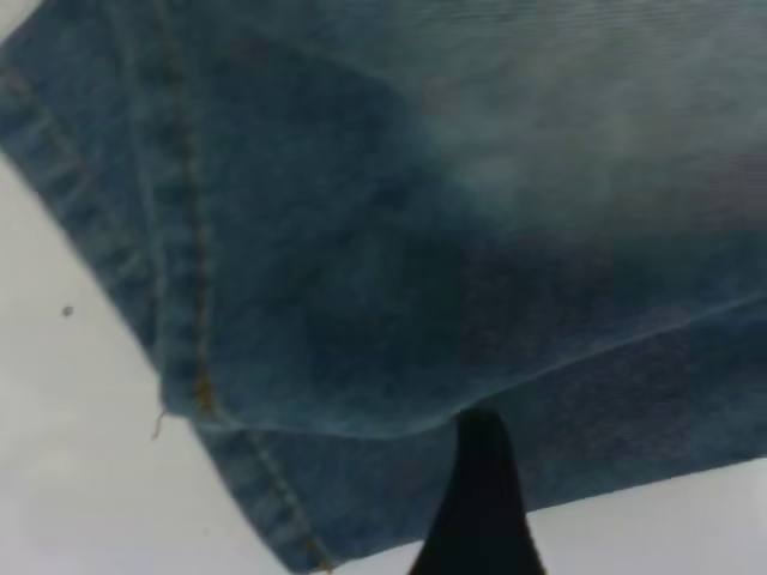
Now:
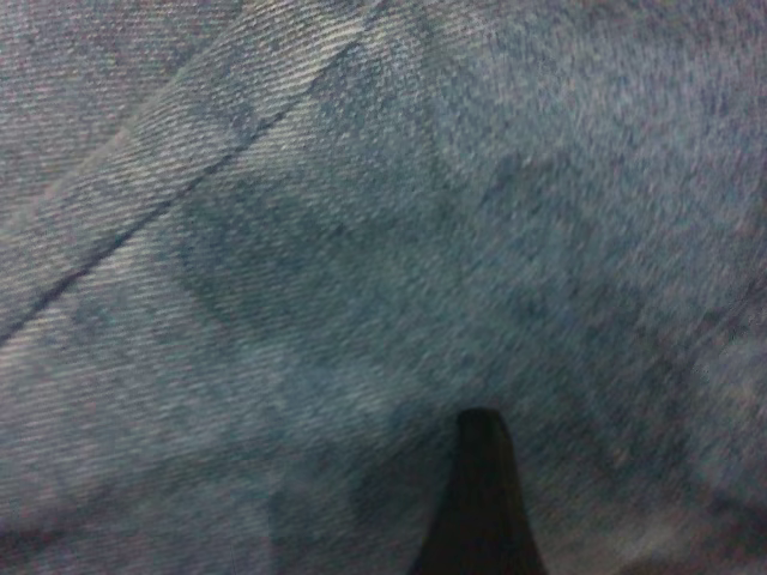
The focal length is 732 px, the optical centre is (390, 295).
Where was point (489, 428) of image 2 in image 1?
on the gripper
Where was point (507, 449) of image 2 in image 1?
on the gripper
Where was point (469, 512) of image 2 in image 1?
on the gripper
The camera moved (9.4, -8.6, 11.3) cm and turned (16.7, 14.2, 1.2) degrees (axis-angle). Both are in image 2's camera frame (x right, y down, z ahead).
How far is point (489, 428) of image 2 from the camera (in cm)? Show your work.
In image 1: it moves with the camera, so can't triangulate
Estimated depth ≈ 11.7 cm
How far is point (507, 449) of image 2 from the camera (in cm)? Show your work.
In image 1: it moves with the camera, so can't triangulate
Estimated depth ≈ 11.1 cm
